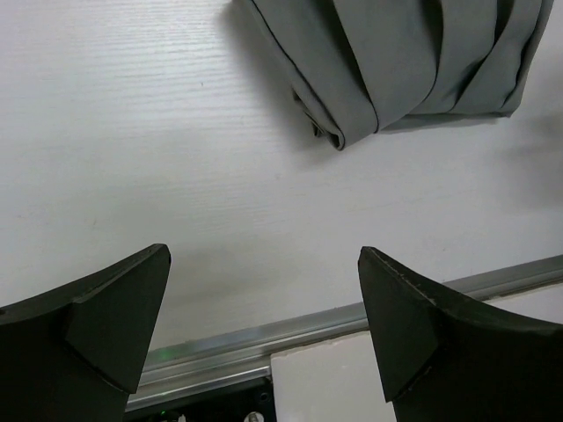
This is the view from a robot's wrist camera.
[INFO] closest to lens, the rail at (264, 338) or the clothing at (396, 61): The clothing
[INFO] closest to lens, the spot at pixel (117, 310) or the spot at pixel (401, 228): The spot at pixel (117, 310)
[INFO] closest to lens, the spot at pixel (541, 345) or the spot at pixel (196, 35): The spot at pixel (541, 345)
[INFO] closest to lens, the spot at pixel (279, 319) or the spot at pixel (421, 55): The spot at pixel (421, 55)
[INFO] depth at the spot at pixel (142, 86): 25.0 centimetres
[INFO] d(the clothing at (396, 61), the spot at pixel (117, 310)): 24.8 centimetres
